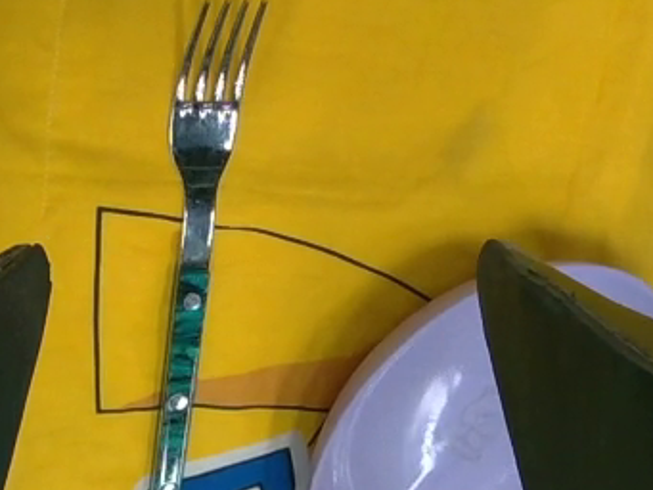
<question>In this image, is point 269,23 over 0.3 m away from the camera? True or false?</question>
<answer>False</answer>
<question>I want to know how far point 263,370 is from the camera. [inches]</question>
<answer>About 12.4 in from the camera.</answer>
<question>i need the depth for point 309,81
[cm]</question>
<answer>About 26.3 cm.</answer>
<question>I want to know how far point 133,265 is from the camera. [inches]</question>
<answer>Roughly 10.5 in from the viewpoint.</answer>
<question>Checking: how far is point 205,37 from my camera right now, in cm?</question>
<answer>Maybe 24.0 cm.</answer>
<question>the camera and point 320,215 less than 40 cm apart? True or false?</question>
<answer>True</answer>
